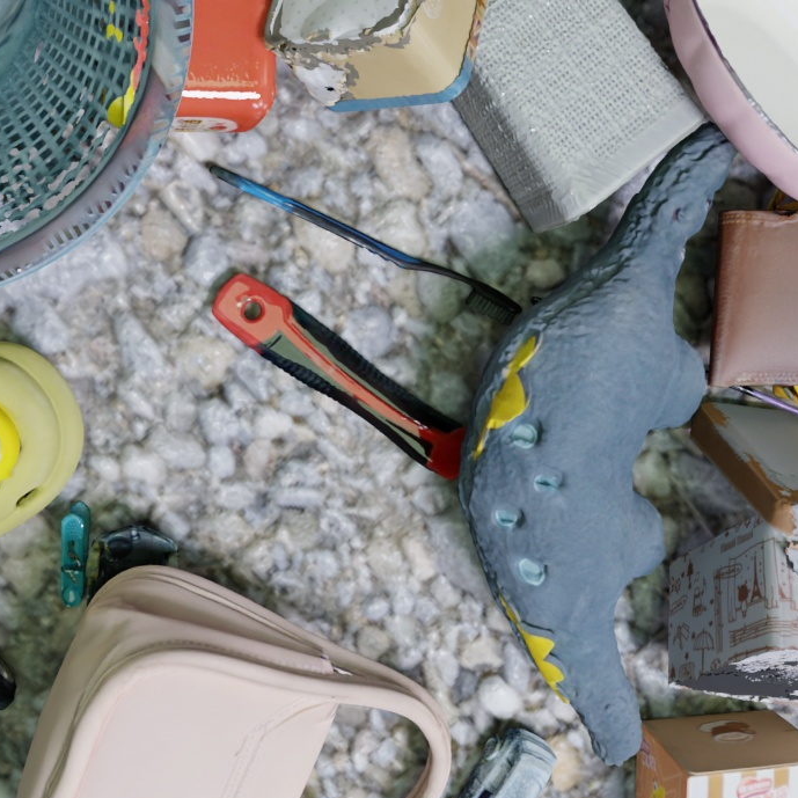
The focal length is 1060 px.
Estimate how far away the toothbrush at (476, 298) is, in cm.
58.9
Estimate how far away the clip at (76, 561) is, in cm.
57.7
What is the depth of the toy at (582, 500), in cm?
57.0
